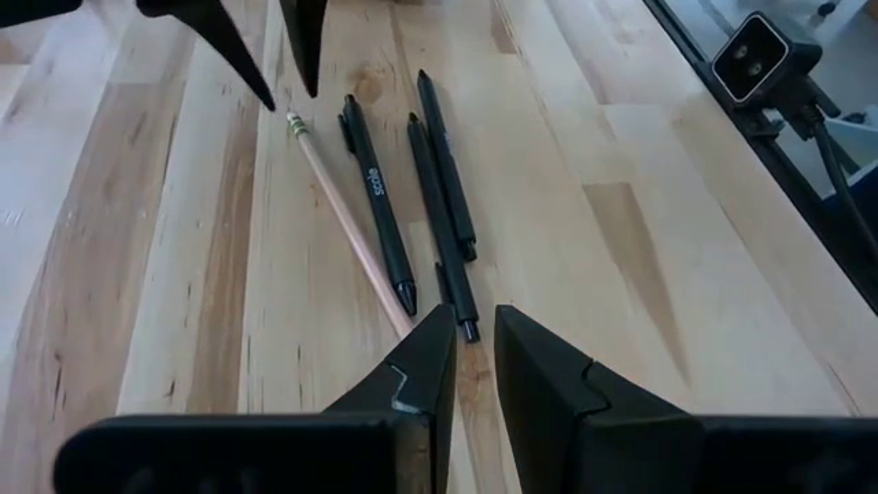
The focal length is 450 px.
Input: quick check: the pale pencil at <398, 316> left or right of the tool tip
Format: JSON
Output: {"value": "left"}
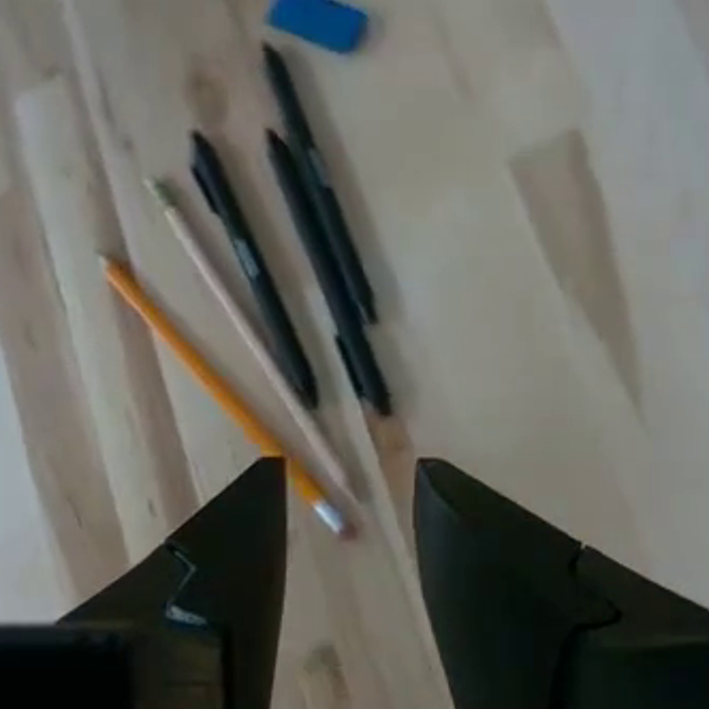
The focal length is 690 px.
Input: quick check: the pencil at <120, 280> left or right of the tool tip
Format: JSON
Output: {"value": "left"}
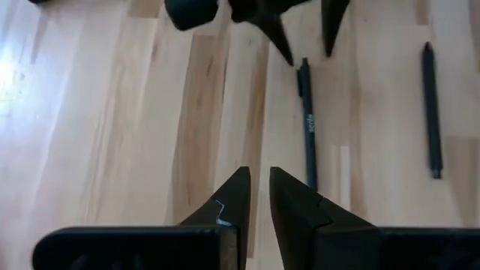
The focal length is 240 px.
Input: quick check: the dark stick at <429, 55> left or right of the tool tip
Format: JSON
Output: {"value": "right"}
